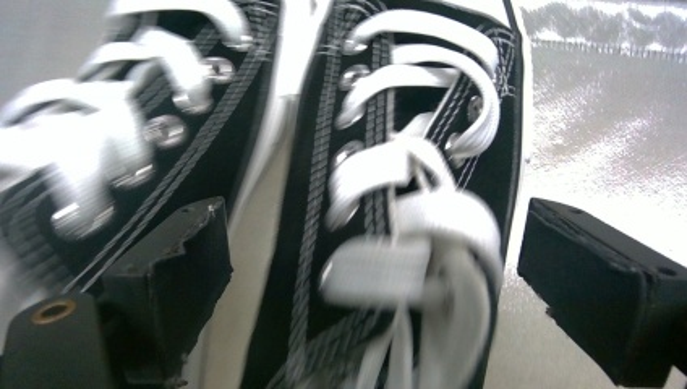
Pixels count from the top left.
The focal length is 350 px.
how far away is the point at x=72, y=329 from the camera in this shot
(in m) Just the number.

0.053

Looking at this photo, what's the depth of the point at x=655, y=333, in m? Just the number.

0.062

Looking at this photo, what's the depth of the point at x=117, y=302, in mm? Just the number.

61

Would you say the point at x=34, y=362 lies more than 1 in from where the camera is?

yep

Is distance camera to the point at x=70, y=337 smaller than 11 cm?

yep

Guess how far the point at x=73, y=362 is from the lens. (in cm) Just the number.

4.8

